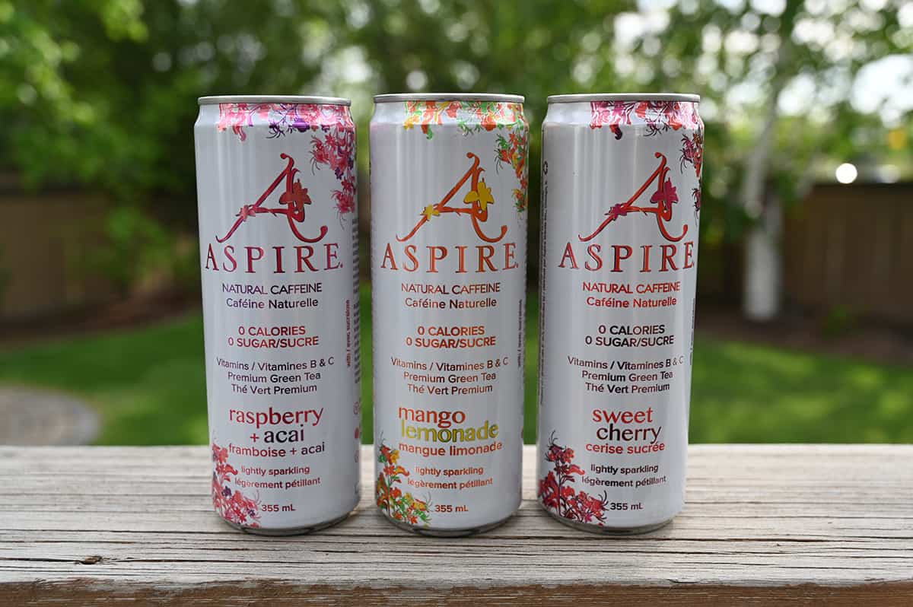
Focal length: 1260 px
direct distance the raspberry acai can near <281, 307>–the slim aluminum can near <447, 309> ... 0.059 meters.
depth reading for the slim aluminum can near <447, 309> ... 0.442 meters.
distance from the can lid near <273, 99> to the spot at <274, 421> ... 0.115 meters.
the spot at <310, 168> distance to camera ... 0.439 meters.
